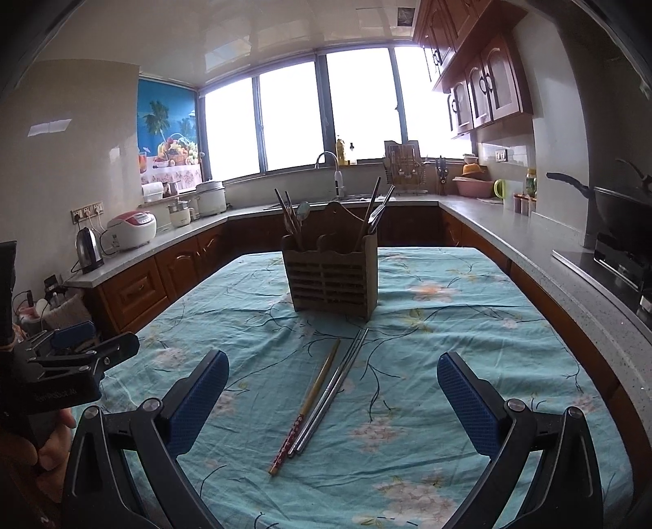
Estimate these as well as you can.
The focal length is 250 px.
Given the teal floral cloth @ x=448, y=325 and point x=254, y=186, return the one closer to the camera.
The teal floral cloth @ x=448, y=325
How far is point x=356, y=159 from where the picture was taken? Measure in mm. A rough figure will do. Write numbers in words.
Two thousand six millimetres
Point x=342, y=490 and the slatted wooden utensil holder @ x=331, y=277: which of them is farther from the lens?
The slatted wooden utensil holder @ x=331, y=277
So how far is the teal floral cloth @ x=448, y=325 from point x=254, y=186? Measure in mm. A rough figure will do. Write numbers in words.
Two thousand one hundred forty-six millimetres
